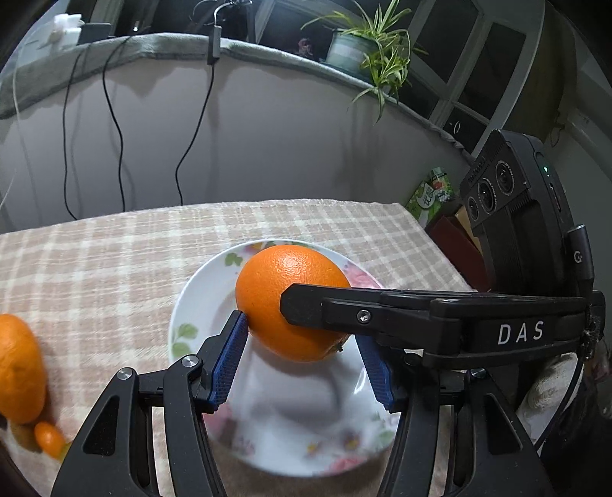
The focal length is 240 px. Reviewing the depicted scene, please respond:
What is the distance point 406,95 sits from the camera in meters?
1.278

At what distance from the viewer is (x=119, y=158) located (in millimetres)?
264

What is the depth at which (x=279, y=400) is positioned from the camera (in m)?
0.133

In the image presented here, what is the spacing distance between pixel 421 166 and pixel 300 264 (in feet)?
2.459

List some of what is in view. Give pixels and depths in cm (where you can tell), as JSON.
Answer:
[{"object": "plate", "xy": [192, 306], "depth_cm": 13.7}, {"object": "potted spider plant", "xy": [362, 49]}, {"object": "beige checked cloth", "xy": [114, 259], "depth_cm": 16.1}, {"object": "small kumquat-like fruit", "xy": [47, 439]}]

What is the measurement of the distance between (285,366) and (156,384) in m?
0.105

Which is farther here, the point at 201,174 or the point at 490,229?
the point at 201,174

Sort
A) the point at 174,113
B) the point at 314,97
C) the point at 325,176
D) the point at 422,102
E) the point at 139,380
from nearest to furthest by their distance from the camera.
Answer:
the point at 139,380 → the point at 174,113 → the point at 314,97 → the point at 325,176 → the point at 422,102

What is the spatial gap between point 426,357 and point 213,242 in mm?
207

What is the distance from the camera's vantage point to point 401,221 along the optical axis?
1.289 feet

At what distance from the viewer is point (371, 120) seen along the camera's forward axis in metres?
0.465

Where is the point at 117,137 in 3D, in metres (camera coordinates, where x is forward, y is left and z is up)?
(0.258, 0.297, 0.190)

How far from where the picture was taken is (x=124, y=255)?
0.551 feet

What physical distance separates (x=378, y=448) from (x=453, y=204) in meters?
0.835

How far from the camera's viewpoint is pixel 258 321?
4.50 inches

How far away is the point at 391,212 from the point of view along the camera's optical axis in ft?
1.323

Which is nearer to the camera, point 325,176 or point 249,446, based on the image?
point 249,446

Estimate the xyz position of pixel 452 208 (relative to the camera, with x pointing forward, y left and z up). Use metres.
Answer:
(0.707, -0.541, 0.166)
